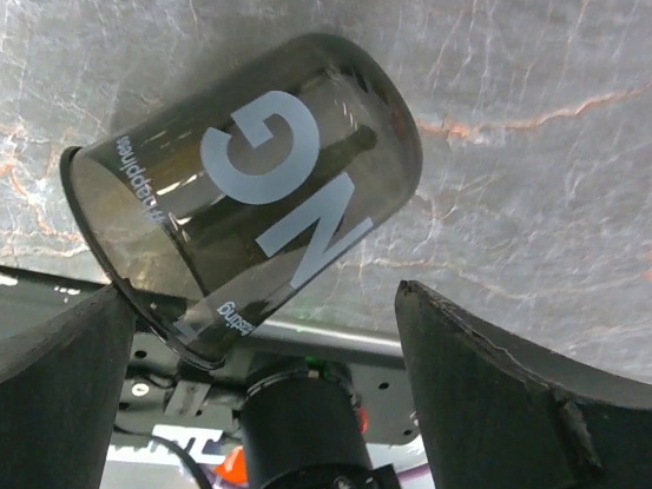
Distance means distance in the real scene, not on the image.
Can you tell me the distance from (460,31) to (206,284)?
0.139 metres

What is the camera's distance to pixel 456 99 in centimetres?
21.5

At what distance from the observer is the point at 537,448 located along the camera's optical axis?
0.075m

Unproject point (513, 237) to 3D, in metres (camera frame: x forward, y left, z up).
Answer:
(0.270, -0.094, 0.004)

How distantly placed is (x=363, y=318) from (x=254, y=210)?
0.156m

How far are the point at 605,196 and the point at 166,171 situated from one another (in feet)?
0.743

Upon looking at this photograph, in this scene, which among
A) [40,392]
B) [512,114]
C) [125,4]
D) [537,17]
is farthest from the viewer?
[512,114]

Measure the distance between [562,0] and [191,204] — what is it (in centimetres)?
16.6

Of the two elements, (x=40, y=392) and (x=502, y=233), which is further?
(x=502, y=233)

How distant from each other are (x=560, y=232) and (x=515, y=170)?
0.177 feet

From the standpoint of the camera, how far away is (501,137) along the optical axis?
23.2 centimetres

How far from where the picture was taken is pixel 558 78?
22.1 centimetres

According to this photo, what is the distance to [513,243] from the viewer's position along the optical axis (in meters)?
0.273

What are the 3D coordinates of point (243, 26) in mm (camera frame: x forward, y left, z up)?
(176, 29, 77)

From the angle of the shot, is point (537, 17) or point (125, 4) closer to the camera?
point (125, 4)

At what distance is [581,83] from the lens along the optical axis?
8.88 inches

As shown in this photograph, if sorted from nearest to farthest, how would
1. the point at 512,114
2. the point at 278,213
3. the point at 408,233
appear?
the point at 278,213
the point at 512,114
the point at 408,233

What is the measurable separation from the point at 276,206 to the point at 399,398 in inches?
8.52

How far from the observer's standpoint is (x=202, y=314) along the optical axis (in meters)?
0.138

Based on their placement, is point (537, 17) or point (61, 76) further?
point (537, 17)

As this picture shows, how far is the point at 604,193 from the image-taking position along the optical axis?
0.876 feet

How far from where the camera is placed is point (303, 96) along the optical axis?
14.1 cm

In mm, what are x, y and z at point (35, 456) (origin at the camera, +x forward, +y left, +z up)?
(81, 49, -36)
